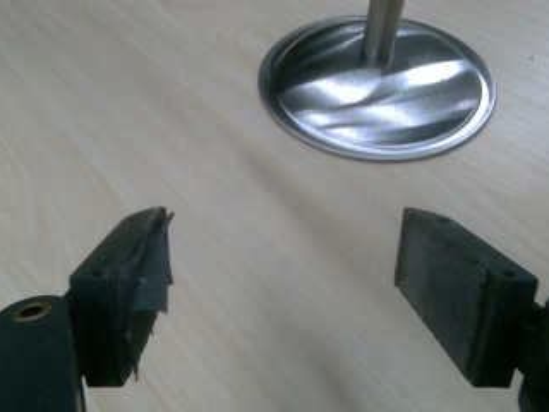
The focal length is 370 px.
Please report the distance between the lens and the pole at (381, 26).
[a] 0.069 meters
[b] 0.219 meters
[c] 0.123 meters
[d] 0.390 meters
b
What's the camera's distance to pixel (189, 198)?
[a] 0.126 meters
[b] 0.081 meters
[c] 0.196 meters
c
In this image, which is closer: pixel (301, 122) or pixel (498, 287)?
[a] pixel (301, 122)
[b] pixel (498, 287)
b
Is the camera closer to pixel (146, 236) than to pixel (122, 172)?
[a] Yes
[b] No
a
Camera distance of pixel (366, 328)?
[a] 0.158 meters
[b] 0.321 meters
a
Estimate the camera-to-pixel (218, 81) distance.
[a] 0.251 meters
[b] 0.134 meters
a
